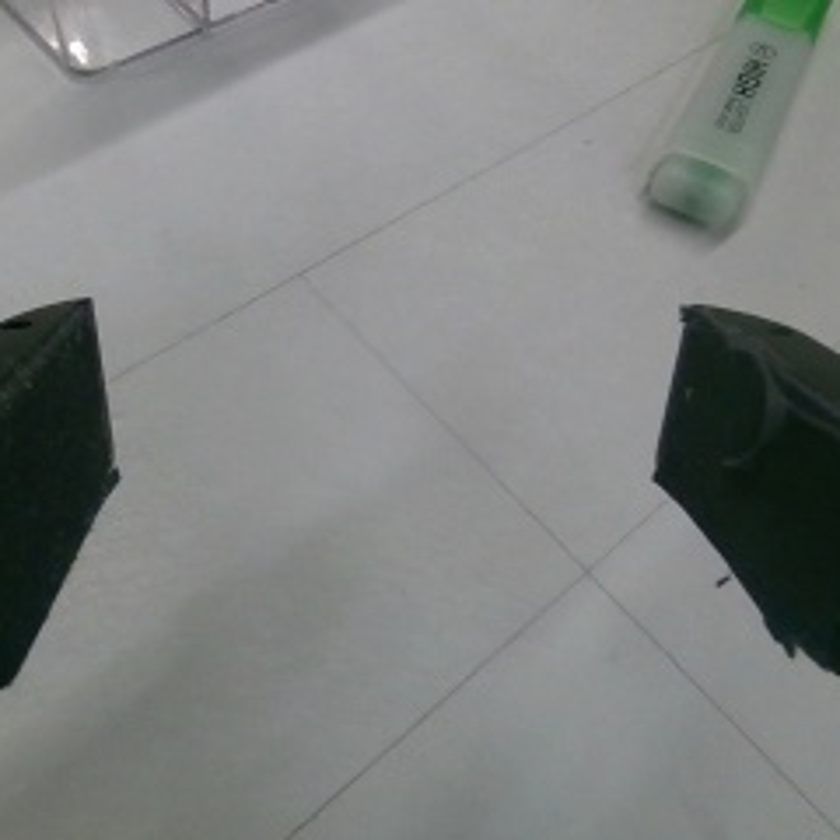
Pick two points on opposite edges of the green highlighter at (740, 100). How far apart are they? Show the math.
Physical size ≈ 2.4 cm
Edge pixels: (701, 81), (782, 121)
Size in the image = √((782 - 701)² + (121 - 81)²) = 90 px
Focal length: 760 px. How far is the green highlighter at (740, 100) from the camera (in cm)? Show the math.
Depth = focal length · physical size / size in the image = 760 · 2.4 / 90 = 20.3 cm
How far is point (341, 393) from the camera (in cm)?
16.4
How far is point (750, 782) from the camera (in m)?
0.13
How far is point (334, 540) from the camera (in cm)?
14.7
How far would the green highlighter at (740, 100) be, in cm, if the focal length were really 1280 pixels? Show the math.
Depth = focal length · physical size / size in the image = 1280 · 2.4 / 90 = 34.1 cm
